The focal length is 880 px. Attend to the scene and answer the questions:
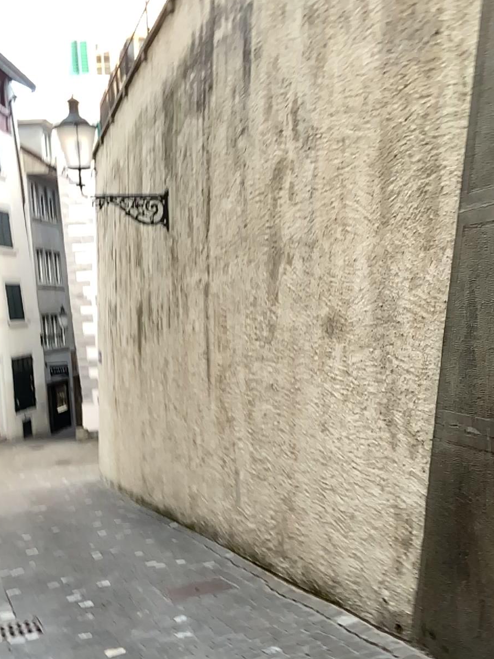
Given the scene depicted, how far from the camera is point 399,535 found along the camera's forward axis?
428 centimetres

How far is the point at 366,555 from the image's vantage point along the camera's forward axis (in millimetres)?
4717

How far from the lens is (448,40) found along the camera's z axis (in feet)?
12.3

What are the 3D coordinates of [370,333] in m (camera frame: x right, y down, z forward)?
(0.65, 0.02, 4.60)

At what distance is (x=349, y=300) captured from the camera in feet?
15.9

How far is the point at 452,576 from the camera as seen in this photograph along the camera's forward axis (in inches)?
151

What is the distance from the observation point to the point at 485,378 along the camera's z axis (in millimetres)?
3422

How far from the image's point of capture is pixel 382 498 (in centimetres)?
447

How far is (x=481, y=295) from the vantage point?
3.42 metres

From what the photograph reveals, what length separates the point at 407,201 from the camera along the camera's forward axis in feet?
13.6
